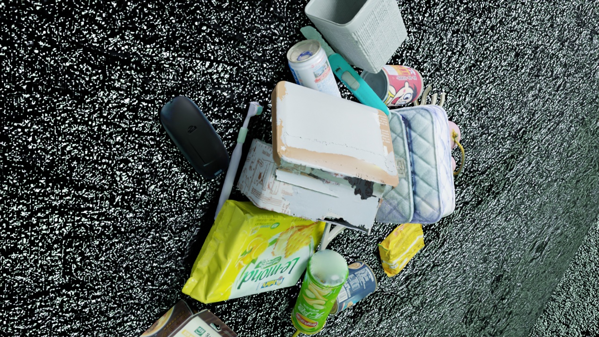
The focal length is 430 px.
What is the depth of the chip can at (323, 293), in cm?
79.1
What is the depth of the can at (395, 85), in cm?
70.8
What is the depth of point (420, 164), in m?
0.671
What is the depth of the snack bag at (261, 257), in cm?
68.3
